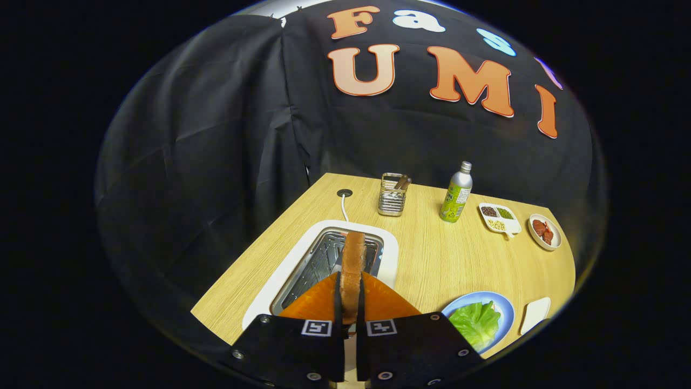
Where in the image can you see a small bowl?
[544, 232]

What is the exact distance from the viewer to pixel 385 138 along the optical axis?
0.731m

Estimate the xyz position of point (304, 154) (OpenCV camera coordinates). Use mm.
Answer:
(-253, -298, 923)

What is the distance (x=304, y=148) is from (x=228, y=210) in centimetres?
53.8

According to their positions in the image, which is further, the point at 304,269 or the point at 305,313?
the point at 304,269

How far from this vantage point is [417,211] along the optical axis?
0.531 metres

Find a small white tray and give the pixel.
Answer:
[536,315]

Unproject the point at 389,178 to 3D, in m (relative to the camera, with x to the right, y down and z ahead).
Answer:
(0.125, -0.088, 0.556)

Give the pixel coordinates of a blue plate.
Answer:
[502,308]

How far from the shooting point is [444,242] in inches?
16.14

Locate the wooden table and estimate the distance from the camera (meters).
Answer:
(448,259), 0.357 meters

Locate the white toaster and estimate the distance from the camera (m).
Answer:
[295,265], 0.177 m

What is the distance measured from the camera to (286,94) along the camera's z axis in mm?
692

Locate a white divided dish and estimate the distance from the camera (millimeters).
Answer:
[499, 218], 443 millimeters

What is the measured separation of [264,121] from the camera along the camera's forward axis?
2.216ft

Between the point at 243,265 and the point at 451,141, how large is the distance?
0.851 meters

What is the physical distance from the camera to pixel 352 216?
0.511 meters

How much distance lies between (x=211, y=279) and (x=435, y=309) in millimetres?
846

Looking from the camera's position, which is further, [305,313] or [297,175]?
[297,175]

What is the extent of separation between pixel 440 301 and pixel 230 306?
0.435m

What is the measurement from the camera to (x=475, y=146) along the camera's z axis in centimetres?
55.6

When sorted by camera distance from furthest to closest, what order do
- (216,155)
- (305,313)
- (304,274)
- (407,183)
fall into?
(216,155) → (407,183) → (304,274) → (305,313)

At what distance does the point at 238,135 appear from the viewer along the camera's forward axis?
0.574m
